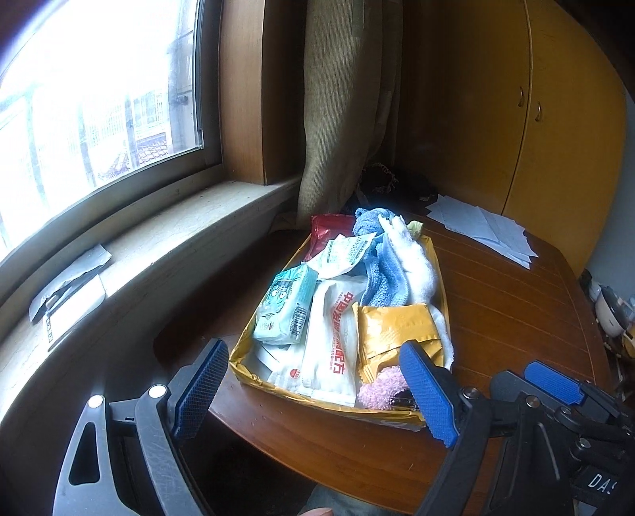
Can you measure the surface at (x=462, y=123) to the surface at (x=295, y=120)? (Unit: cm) 53.1
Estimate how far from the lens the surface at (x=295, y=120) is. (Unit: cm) 33.9
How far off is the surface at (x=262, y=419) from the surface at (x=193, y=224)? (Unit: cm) 22.7
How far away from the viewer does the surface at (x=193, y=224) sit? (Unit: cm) 26.4
